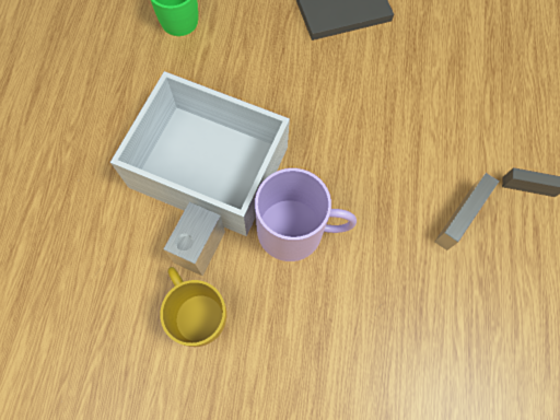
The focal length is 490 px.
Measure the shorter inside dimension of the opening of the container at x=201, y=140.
Approximately 5.1 inches
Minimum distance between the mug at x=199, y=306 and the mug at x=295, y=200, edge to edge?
Approximately 3.3 inches
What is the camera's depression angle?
Approximately 70°
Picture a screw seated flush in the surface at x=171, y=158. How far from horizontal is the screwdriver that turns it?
Approximately 90°
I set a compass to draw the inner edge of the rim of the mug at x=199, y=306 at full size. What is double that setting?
Approximately 2.7 inches
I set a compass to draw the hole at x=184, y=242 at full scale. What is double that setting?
Approximately 0.8 inches
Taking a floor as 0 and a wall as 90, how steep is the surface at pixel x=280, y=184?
Approximately 90°
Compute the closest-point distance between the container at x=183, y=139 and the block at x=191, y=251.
Approximately 0.2 inches
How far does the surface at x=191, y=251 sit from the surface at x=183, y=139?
Approximately 7.6 inches
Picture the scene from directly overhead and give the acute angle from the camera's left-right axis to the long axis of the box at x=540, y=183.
Approximately 11°
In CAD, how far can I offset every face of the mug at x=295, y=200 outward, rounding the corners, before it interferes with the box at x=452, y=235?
Approximately 4.5 inches
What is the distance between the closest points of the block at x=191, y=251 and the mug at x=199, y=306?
Approximately 0.4 inches
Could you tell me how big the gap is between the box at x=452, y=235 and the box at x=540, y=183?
Approximately 1.0 inches
